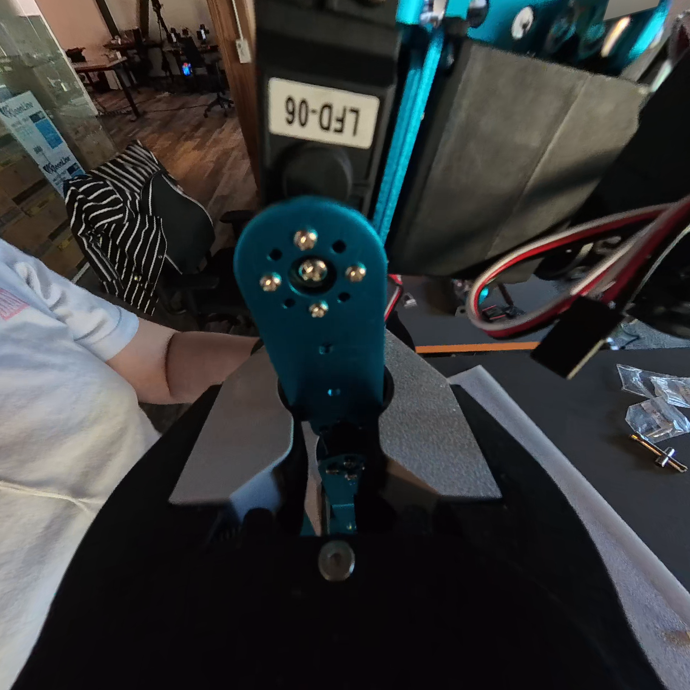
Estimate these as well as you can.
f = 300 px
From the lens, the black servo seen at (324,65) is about 4.4 cm away.
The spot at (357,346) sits 7.1 cm from the camera.
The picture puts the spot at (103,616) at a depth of 4.6 cm.
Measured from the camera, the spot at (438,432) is 7.8 cm away.
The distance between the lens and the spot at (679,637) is 22.4 cm.
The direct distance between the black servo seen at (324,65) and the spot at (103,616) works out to 8.9 cm.
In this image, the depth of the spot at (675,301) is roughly 7.4 cm.
